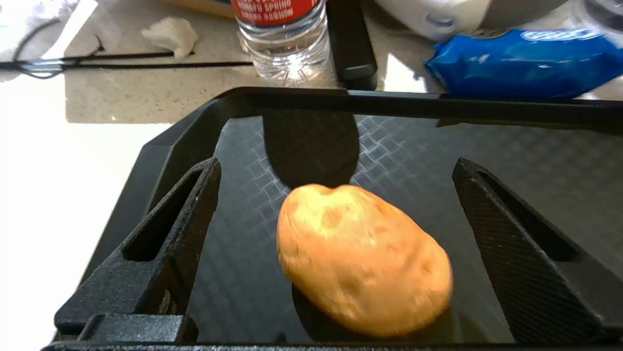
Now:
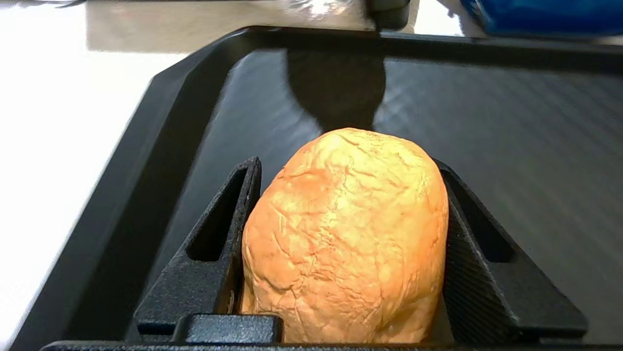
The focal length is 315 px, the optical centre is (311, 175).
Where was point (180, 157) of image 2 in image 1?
hidden
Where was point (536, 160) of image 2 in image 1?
hidden
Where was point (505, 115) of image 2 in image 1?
hidden
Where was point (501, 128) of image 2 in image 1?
hidden
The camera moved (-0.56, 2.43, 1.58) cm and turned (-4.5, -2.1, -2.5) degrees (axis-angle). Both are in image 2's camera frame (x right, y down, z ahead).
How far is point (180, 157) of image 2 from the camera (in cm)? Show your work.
Match in image 1: hidden, so can't triangulate
Estimated depth: about 20.4 cm
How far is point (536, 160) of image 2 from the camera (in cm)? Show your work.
Match in image 1: hidden, so can't triangulate
Estimated depth: about 17.7 cm
